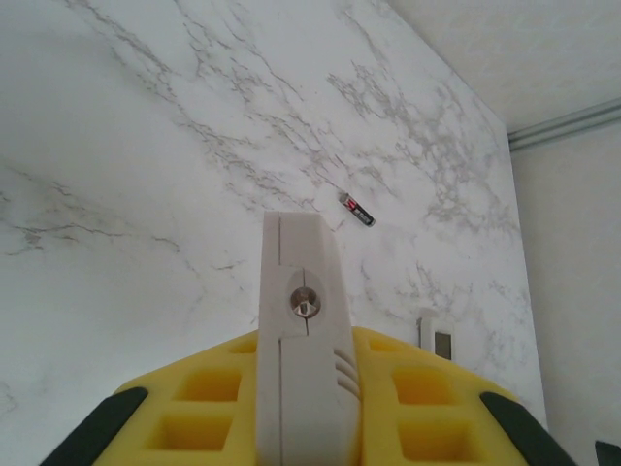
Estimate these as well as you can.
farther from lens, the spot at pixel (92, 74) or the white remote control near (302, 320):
the spot at pixel (92, 74)
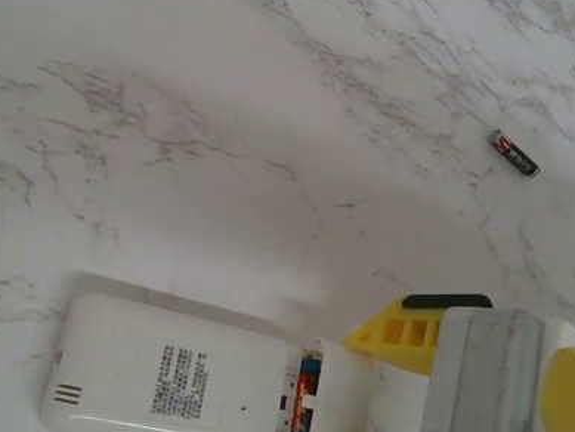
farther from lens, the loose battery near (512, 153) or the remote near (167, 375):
the loose battery
